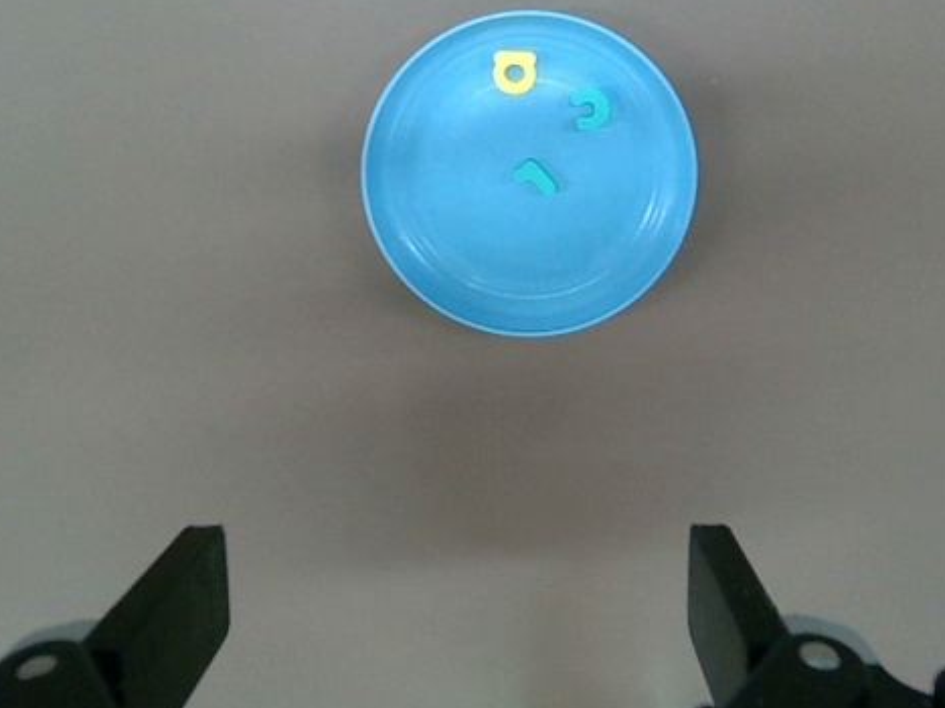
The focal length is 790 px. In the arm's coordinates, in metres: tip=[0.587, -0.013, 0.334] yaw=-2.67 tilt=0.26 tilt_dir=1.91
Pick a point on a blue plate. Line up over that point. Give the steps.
Blue plate: pixel (529, 177)
Where the gripper would land: (510, 162)
Offset right in the image ~ 0.011 m
Offset up in the image ~ -0.008 m
Image right, in the arm's axes = (cos(yaw), sin(yaw)) = (cos(-2.67), sin(-2.67)) = (-0.891, -0.454)
Image up, in the arm's axes = (-sin(yaw), cos(yaw)) = (0.454, -0.891)
Move = offset right * image right + offset up * image up = 0.011 * (-0.891, -0.454) + (-0.008) * (0.454, -0.891) = (-0.013, 0.002) m
New position = tip + move = (0.587, -0.013) + (-0.013, 0.002) = (0.574, -0.011) m
Length of the move = sqrt((-0.013)**2 + 0.002**2) = 0.013 m
Lined up already (within 0.02 m)? 0.013 < 0.02, so yes
